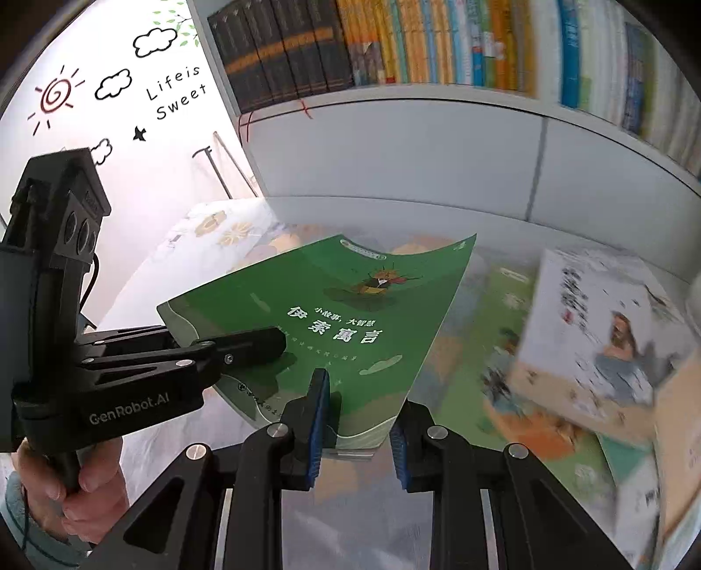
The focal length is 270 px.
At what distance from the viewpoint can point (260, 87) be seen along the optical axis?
12.42 inches

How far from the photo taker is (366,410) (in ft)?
0.38

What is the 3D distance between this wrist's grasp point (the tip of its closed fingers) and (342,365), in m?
0.02

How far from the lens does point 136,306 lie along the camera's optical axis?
16.11 inches

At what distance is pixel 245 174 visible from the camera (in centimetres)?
167.2

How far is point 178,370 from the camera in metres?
0.09

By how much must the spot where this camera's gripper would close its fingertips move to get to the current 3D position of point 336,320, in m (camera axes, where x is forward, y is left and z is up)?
(0.050, 0.012, 0.029)

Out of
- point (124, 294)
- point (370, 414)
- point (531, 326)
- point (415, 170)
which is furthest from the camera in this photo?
point (124, 294)

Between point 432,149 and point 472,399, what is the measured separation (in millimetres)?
323

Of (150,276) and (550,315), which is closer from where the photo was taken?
(550,315)

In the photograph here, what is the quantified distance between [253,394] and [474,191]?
1.265 ft

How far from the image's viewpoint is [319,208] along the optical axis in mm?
452

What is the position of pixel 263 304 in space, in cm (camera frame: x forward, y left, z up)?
(18.3, 6.3, 0.3)

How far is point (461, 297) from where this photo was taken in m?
0.28

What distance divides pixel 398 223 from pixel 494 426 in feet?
0.99

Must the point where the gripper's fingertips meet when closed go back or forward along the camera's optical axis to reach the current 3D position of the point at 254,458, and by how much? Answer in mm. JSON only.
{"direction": "back", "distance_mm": 65}

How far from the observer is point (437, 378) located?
0.759 ft

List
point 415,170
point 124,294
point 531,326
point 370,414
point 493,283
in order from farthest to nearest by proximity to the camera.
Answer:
point 124,294 → point 415,170 → point 493,283 → point 531,326 → point 370,414

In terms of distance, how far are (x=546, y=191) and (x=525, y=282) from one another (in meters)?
0.16

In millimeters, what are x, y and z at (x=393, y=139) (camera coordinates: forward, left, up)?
(332, -57, 243)

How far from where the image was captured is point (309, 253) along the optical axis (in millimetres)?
242

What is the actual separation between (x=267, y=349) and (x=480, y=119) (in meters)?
0.36

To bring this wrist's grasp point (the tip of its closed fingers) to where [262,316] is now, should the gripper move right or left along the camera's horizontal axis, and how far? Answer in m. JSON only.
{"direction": "left", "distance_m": 0.062}

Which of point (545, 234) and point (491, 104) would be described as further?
point (545, 234)

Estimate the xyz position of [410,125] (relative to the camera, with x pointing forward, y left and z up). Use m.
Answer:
(0.305, -0.078, 0.252)

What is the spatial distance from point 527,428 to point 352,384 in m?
0.17

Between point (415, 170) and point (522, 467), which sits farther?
point (415, 170)
